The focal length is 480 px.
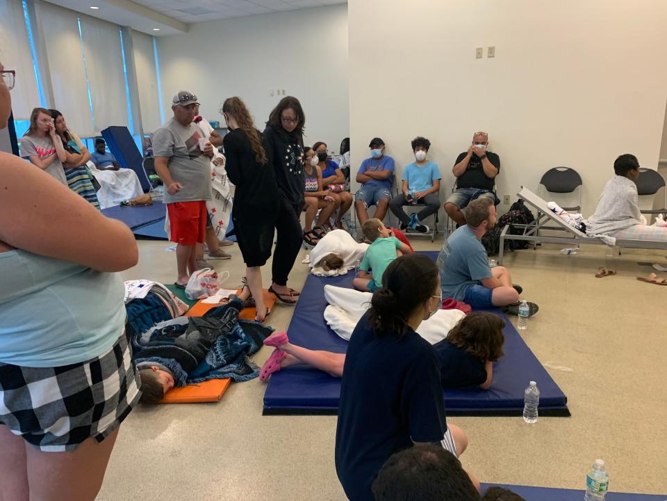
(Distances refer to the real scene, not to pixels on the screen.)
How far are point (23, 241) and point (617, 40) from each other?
20.1 ft

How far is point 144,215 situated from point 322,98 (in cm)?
465

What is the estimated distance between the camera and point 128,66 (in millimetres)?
10367

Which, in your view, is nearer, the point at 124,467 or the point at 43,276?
the point at 43,276

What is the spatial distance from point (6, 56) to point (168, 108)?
4140 mm

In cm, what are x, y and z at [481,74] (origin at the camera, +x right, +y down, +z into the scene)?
(176, -209, 567)

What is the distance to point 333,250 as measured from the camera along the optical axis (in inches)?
175

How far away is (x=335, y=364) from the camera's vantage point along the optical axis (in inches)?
100

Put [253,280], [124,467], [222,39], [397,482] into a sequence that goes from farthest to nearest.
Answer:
[222,39] → [253,280] → [124,467] → [397,482]

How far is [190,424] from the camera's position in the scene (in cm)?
236

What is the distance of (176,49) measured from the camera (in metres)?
10.9

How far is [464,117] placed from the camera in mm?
5840

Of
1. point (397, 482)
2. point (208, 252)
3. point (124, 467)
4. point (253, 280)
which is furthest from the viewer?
point (208, 252)

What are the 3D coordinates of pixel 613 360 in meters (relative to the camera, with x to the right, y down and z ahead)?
(1.69, 0.66, 2.88)

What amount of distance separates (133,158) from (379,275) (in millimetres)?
7350

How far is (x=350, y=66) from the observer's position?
237 inches

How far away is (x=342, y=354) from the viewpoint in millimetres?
2650

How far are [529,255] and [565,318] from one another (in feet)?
5.82

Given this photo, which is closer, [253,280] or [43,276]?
[43,276]

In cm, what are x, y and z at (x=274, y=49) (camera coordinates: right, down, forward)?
(-123, -420, 999)

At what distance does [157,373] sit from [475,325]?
1651 mm

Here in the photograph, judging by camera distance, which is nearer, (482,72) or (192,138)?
(192,138)

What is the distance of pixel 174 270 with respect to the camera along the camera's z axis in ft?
15.6
